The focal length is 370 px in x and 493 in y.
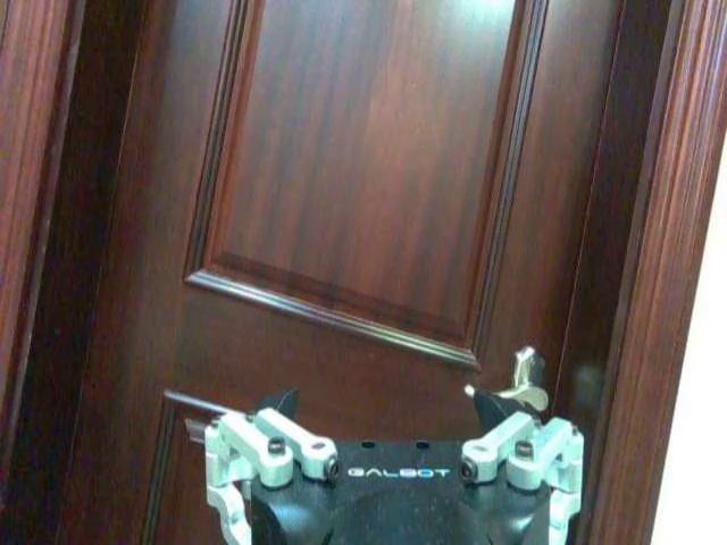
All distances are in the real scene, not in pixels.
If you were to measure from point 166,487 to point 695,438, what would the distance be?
0.67 meters

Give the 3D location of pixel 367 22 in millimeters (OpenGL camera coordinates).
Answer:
(-1, 266, -517)

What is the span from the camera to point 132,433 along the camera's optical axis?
20.13 inches

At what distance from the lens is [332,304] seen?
1.697 ft

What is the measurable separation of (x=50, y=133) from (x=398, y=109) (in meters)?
0.41

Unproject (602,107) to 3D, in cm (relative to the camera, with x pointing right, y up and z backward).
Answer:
(33.5, 18.0, -52.5)

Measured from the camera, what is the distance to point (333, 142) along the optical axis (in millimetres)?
520

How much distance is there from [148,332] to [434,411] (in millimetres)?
408

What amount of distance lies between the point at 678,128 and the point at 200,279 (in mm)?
622

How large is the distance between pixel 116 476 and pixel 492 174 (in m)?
0.61

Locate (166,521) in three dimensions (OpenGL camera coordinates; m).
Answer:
(-0.281, -0.258, -0.510)

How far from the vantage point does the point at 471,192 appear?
519 millimetres

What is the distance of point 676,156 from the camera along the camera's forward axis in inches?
17.09

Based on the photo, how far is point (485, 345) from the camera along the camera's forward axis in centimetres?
51.6

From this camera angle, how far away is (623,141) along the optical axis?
485 millimetres

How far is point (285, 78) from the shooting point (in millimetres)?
519

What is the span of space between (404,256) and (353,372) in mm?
141

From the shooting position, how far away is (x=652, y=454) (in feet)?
1.41
